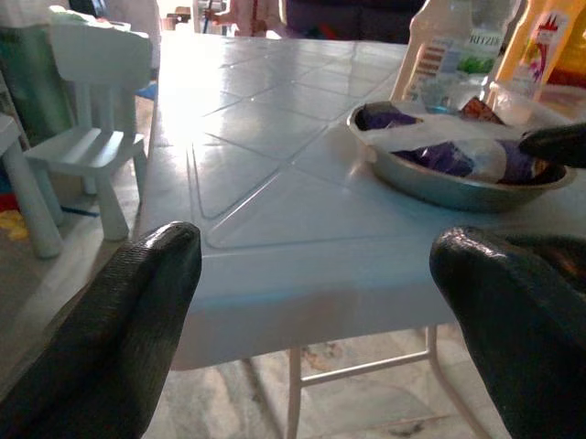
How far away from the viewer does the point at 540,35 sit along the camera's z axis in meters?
0.379

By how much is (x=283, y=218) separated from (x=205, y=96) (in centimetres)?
25.1

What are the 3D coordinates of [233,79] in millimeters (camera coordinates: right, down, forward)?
(-83, -183, 481)

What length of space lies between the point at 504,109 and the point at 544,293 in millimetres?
374

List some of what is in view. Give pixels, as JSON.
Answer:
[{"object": "small white chair", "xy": [96, 120]}]

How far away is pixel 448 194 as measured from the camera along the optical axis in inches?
9.05

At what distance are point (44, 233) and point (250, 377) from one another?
737 mm

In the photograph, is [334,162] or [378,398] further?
[378,398]

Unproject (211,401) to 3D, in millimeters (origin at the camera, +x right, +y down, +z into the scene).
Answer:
(-194, 418, 842)

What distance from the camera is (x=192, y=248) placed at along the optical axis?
96mm

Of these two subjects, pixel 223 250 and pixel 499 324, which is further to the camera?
pixel 223 250

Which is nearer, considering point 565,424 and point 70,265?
point 565,424

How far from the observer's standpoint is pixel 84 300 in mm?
62

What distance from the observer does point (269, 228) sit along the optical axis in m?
0.203

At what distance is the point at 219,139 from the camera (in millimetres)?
304

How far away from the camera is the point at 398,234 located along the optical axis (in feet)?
0.692

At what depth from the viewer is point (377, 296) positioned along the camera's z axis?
0.573ft

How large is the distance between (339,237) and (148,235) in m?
0.130
